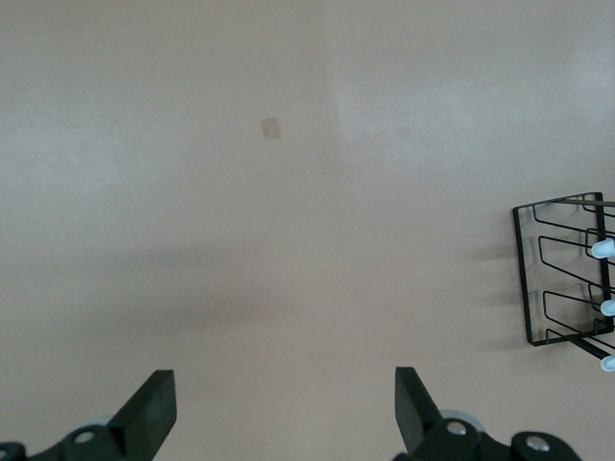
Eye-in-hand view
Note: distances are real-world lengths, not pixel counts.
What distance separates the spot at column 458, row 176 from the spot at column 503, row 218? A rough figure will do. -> My estimate is 96 mm.
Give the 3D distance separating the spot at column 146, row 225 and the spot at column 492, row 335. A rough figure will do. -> Looks like 569 mm.
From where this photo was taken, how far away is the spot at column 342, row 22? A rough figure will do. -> It's 527 mm away.
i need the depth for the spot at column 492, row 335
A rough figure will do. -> Roughly 592 mm.
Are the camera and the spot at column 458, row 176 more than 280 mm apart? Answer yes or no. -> yes
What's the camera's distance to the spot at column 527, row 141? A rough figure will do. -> It's roughly 551 mm from the lens.
